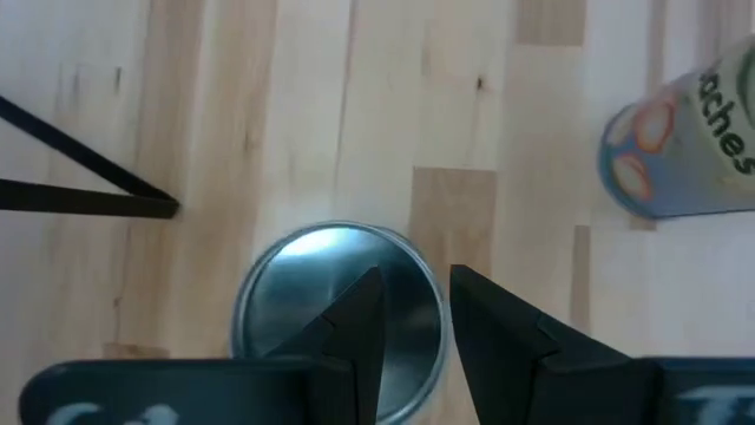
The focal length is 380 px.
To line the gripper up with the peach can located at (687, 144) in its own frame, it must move 3.2 centimetres up.
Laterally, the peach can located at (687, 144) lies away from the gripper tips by 10.7 centimetres to the right.
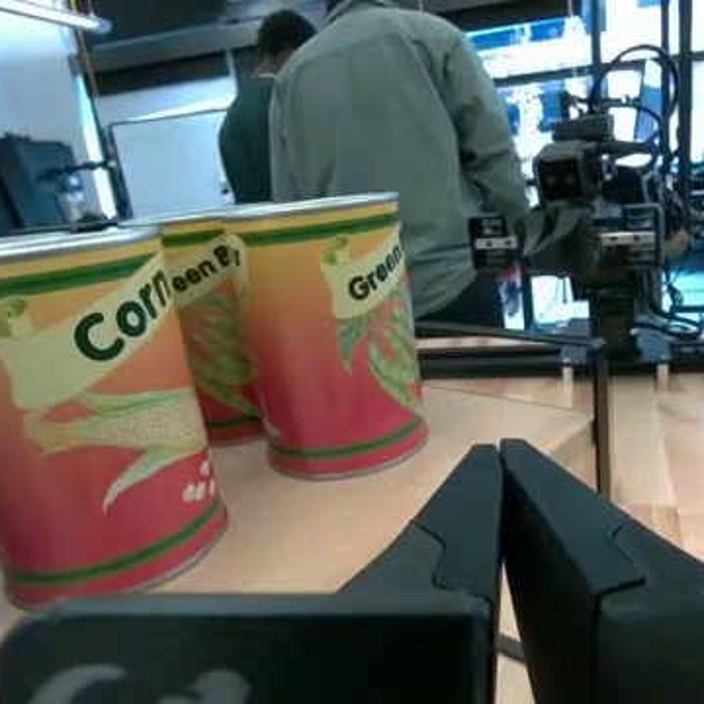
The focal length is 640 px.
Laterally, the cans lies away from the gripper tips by 10.8 centimetres to the left.
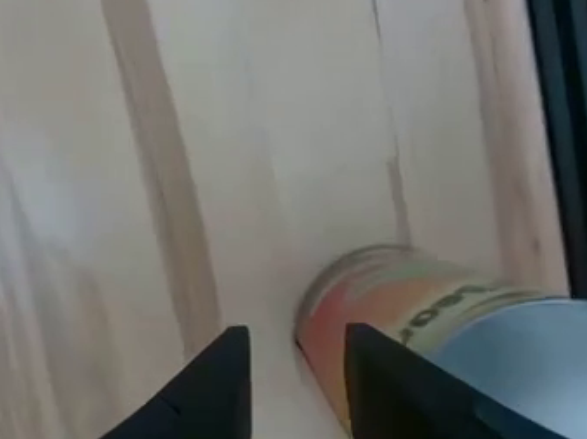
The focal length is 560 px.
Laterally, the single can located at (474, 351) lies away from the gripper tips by 3.5 centimetres to the right.
